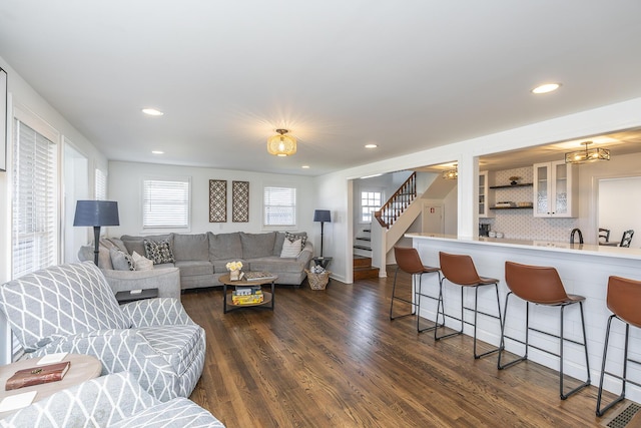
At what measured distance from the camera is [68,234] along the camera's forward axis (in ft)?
12.5

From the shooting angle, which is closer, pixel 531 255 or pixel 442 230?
pixel 531 255

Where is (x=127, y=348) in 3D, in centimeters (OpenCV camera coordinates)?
(-117, 81, 191)

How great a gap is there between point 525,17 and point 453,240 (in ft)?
8.57

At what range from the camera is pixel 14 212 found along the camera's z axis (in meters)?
2.24

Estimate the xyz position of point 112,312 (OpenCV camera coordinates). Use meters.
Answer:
(-1.52, 0.72, 2.30)

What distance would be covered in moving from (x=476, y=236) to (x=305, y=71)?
2.85 metres

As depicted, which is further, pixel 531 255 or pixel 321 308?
pixel 321 308

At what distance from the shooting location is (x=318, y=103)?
264 cm

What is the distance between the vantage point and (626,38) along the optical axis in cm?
164

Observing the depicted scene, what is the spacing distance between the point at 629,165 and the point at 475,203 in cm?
304

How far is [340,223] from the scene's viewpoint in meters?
6.57

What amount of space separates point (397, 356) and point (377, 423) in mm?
1046

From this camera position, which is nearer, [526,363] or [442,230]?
[526,363]

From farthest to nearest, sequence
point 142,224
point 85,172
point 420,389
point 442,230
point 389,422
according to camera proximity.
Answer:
1. point 442,230
2. point 142,224
3. point 85,172
4. point 420,389
5. point 389,422

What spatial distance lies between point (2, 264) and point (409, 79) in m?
2.87

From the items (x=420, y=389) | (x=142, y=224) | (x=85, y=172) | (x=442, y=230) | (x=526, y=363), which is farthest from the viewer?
(x=442, y=230)

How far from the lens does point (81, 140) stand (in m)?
3.77

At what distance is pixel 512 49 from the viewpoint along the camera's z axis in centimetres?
177

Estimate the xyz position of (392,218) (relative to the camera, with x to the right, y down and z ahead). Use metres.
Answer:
(1.81, 0.10, 7.96)

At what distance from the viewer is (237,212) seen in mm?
6961

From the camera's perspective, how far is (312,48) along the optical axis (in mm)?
1773

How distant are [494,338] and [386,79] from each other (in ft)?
9.54
